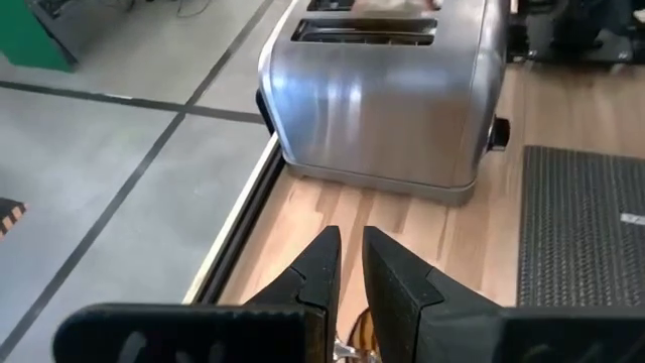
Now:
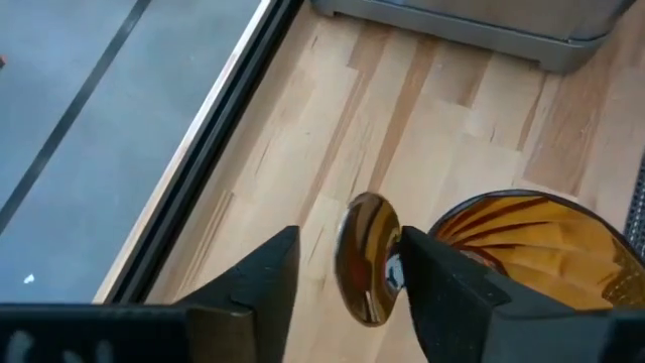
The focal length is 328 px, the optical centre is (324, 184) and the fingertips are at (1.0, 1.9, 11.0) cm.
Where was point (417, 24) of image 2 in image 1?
[359, 182]
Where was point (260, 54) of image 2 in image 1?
[255, 206]
